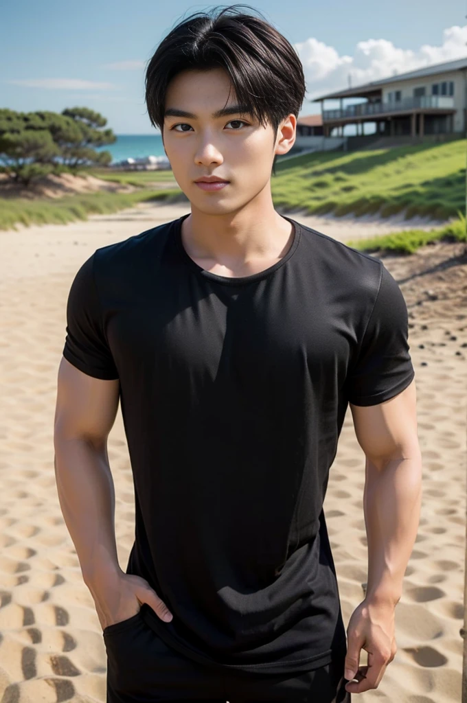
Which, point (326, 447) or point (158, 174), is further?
point (158, 174)

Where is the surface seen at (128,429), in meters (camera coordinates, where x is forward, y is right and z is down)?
(1.48, -0.20, 0.15)

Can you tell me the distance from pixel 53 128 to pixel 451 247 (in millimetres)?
30431

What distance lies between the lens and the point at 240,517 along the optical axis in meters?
1.39

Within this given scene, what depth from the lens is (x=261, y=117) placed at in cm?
141

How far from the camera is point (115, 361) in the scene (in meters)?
1.43

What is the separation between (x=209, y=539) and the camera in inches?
54.8

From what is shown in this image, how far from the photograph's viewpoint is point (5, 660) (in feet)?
9.62

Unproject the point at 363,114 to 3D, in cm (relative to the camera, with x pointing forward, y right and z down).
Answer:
(3784, 627, -1140)

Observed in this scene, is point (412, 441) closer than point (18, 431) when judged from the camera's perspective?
Yes

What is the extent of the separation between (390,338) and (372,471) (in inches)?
10.9

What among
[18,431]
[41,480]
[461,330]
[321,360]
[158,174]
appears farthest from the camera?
[158,174]

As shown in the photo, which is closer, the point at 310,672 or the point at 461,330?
the point at 310,672

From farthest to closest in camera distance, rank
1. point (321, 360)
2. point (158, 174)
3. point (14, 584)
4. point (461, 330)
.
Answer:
point (158, 174) > point (461, 330) > point (14, 584) > point (321, 360)

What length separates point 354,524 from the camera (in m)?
4.19

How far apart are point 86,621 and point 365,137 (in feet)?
126

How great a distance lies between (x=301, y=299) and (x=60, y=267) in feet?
40.3

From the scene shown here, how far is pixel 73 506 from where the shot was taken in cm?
153

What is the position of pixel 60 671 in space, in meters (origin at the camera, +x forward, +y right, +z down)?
(2.88, -0.64, 1.17)

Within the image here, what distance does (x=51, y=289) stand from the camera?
10.6m

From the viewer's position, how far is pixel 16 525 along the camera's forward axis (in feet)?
13.9

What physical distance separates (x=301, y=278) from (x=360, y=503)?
130 inches

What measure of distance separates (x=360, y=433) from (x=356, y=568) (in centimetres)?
233
